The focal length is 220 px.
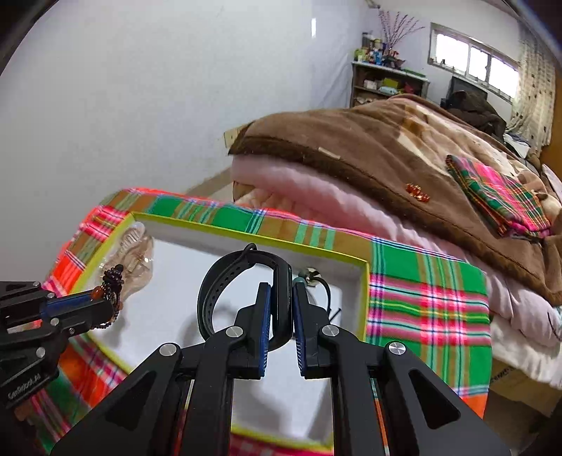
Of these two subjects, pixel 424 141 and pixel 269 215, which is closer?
pixel 269 215

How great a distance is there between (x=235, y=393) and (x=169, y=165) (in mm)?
987

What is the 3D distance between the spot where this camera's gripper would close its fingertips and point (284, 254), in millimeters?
68

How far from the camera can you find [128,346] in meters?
0.147

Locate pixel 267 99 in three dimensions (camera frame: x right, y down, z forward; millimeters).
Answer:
(-71, -802, 1094)

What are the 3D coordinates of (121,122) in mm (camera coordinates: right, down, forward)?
(-616, -441, 590)

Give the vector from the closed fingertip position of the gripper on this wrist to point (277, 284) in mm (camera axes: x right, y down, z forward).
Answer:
(-2, -9, -10)

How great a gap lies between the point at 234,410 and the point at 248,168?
1.281ft

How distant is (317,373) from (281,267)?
2.70 inches

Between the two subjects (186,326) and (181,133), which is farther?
(181,133)

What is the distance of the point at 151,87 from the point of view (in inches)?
23.72

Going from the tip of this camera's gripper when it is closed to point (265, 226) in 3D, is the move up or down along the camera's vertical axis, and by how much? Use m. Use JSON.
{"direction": "up", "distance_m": 0.046}

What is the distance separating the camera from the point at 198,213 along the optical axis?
26.3 cm

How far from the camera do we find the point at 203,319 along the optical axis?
11.2 cm

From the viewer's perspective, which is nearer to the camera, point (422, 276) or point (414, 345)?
point (414, 345)

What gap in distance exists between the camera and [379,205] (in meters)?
0.311

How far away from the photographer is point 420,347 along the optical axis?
0.141 meters

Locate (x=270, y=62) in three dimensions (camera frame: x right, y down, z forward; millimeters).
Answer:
(-51, -994, 947)

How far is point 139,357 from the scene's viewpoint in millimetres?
141

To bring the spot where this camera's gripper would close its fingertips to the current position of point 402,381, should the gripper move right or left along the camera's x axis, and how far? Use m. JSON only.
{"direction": "right", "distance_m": 0.038}

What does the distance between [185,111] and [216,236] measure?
0.880 metres

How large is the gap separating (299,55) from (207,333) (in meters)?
1.571

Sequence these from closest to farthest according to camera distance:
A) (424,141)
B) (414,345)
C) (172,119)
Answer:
1. (414,345)
2. (424,141)
3. (172,119)

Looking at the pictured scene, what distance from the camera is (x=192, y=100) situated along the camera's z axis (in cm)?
78.2

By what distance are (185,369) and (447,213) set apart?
0.419 metres

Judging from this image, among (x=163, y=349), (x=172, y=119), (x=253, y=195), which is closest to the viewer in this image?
(x=163, y=349)

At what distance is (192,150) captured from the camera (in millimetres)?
930
